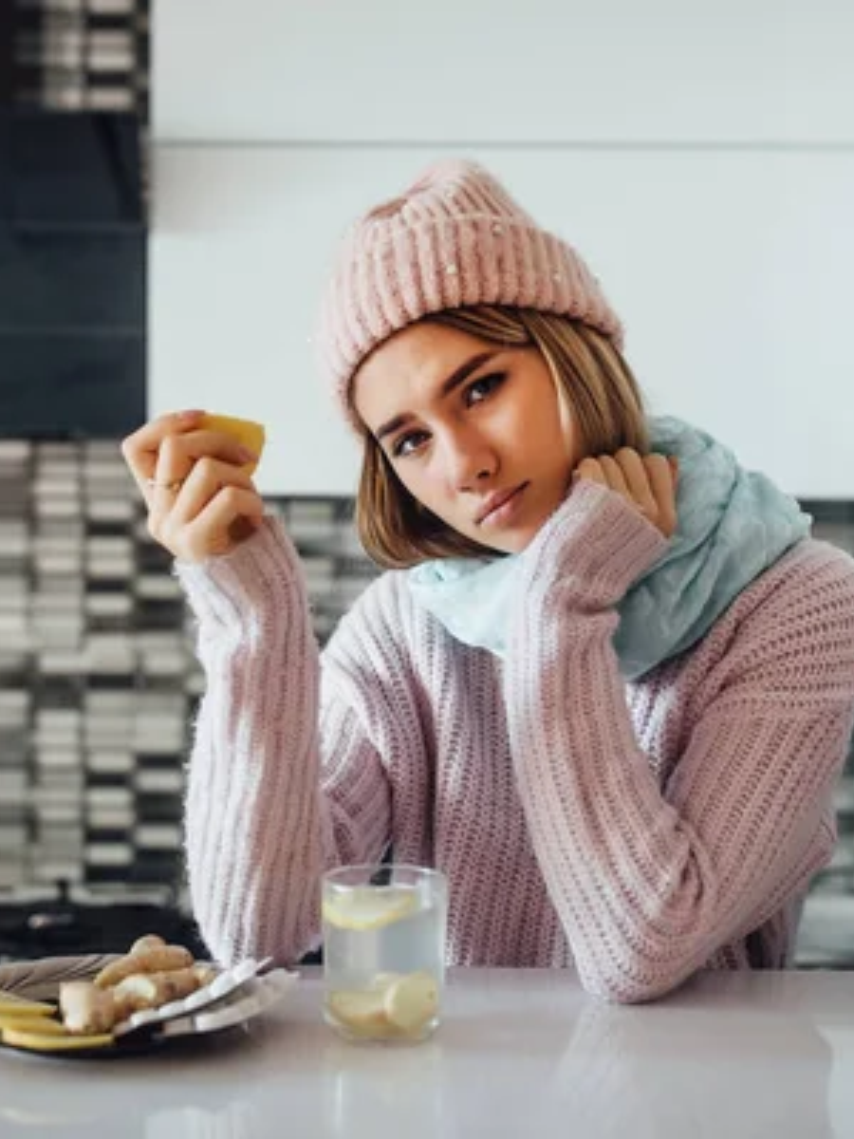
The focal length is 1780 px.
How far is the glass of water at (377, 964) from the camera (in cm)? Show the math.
Edge pixels: (384, 864), (384, 1041)
Real size ≈ 11.2 cm
Size in pixels = 1041 − 864 = 177 px
Depth = focal length × real size ÷ size in pixels = 1780 × 11.2 ÷ 177 = 112.6 cm
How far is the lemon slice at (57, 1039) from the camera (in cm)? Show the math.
Edge pixels: (0, 1038), (113, 1044)
Real size ≈ 6.7 cm
Size in pixels = √((113 − 0)² + (1044 − 1038)²) = 113 px
Depth = focal length × real size ÷ size in pixels = 1780 × 6.7 ÷ 113 = 105.5 cm
